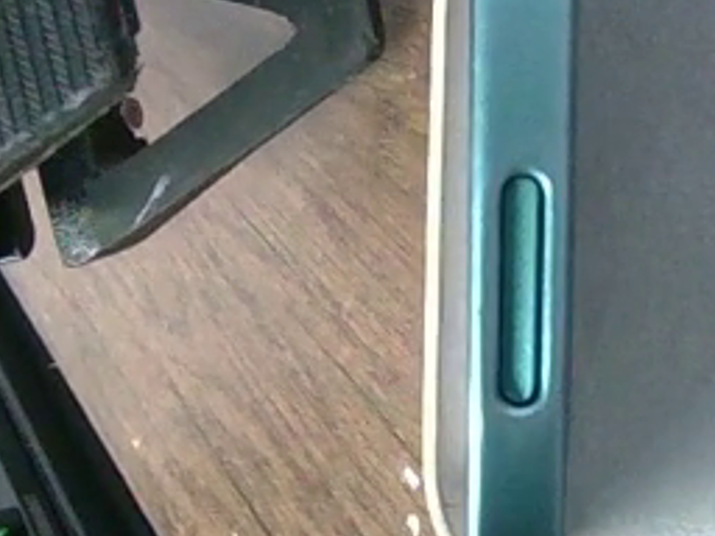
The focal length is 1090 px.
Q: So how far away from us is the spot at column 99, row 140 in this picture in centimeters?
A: 19.9 cm
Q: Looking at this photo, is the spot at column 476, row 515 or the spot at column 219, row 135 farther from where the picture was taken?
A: the spot at column 219, row 135
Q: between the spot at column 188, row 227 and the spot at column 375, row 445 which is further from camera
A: the spot at column 188, row 227
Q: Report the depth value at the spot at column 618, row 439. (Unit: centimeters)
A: 14.3 cm
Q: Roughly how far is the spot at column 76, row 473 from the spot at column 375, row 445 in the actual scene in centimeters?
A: 18.2 cm
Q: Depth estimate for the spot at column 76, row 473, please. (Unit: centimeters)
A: 35.4 cm
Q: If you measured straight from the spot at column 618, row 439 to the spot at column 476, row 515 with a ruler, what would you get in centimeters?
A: 6.7 cm
